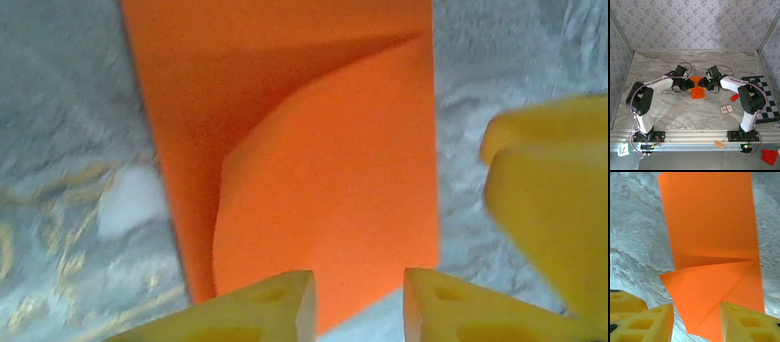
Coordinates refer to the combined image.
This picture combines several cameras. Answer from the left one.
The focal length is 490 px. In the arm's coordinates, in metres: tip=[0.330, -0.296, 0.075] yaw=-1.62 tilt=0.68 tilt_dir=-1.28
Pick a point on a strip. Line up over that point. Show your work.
Strip: at (307, 63)
Spot straight below the gripper: (233, 199)
Gap right in the picture ≈ 0.024 m
Gap up in the picture ≈ 0.037 m
Picture right, in the arm's axes = (cos(yaw), sin(yaw)) = (cos(-1.62), sin(-1.62)) = (-0.049, -0.999)
Picture up, in the arm's axes = (-sin(yaw), cos(yaw)) = (0.999, -0.049)
Move = gap right × picture right + gap up × picture up = 0.024 × (-0.049, -0.999) + 0.037 × (0.999, -0.049) = (0.036, -0.026) m
Goal = tip + move = (0.330, -0.296) + (0.036, -0.026) = (0.366, -0.322) m
Distance to move = √(0.036² + (-0.026)²) = 0.044 m
Lined up before moving (within 0.02 m)? 0.044 ≥ 0.02, so no
